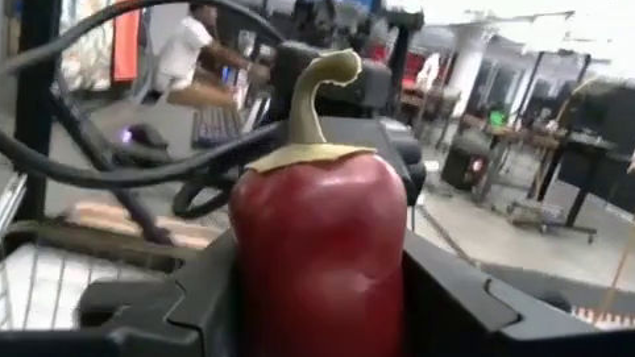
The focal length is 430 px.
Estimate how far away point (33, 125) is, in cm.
54.9
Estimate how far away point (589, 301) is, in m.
2.736
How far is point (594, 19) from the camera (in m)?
4.291
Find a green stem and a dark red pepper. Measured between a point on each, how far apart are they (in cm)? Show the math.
Green stem: pixel (318, 75), depth ≈ 9.8 cm
Dark red pepper: pixel (318, 210), depth ≈ 8.1 cm
Difference across the image ≈ 2.9 cm
Depth difference = 9.8 − 8.1 = 1.7 cm
Distance = √(difference across the image² + depth difference²) = √(2.9² + 1.7²) = 3.4 cm
